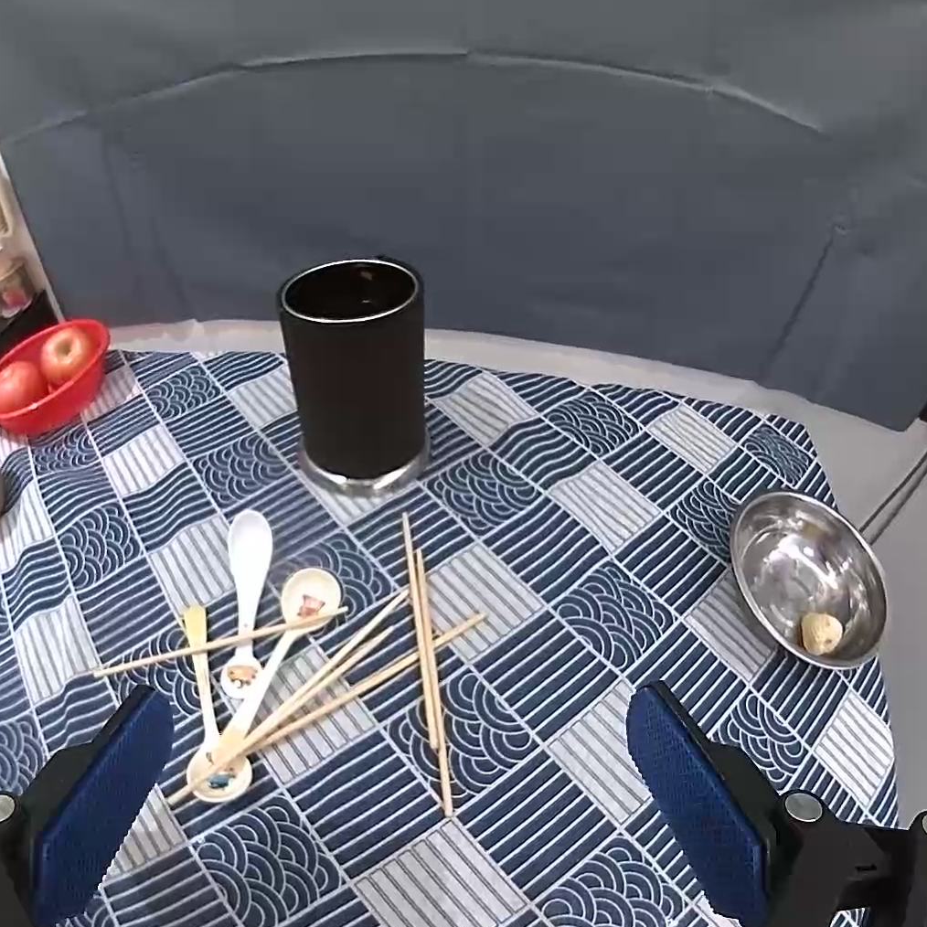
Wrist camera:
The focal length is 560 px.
(1) With the gripper at the image centre, which of its sides is more likely to bump the small steel dish at <797, 557>, right or left?
Solution: right
(2) Moving the small steel dish at <797, 557> which way, right or left, would make it more off-centre in the picture?
Solution: right
(3) Pushing the red bowl at <71, 396> from its right side in the image, would it travel toward the edge or the middle of the photo?
Solution: the edge
